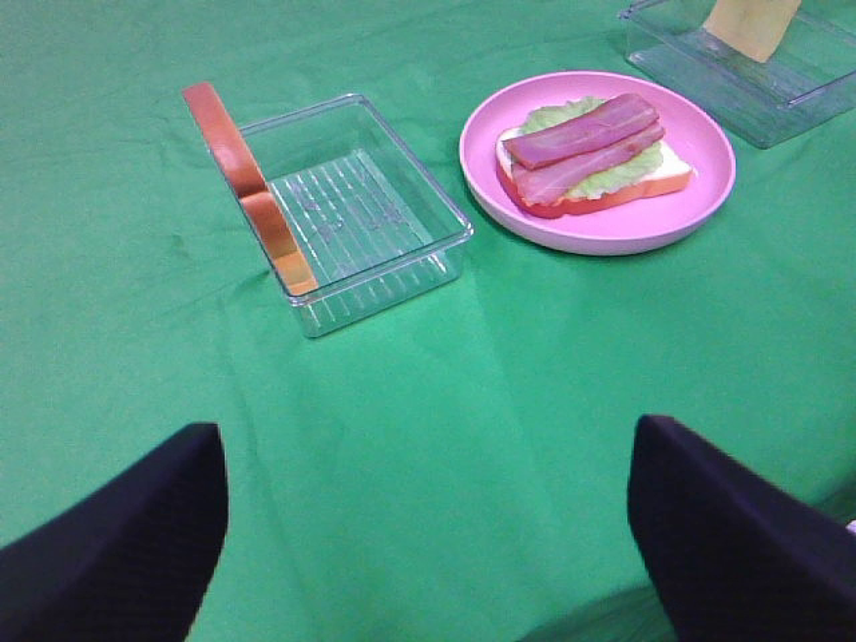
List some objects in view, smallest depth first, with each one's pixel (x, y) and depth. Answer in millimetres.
1. bacon slice: [546, 185]; 493 mm
2. pink plate: [638, 226]; 498 mm
3. green lettuce leaf: [613, 179]; 498 mm
4. bread slice: [673, 175]; 505 mm
5. clear plastic basket: [373, 229]; 509 mm
6. bacon slice: [621, 117]; 516 mm
7. clear plastic basket: [809, 79]; 627 mm

